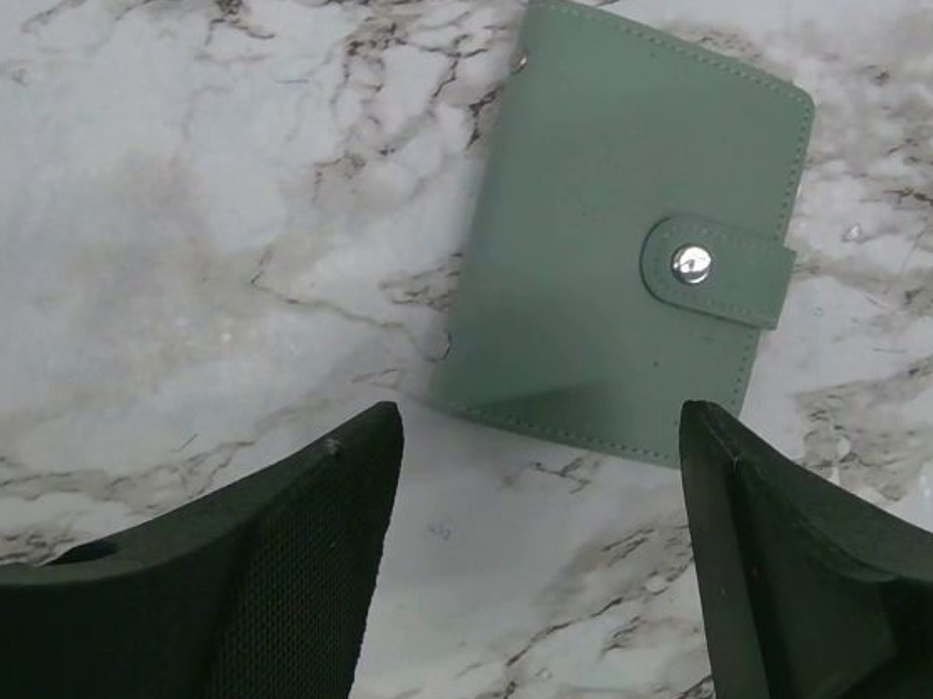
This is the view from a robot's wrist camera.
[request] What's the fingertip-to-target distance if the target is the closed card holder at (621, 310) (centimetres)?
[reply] 4.3 cm.
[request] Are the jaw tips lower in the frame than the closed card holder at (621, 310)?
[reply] Yes.
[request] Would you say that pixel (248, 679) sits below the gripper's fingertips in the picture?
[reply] Yes.
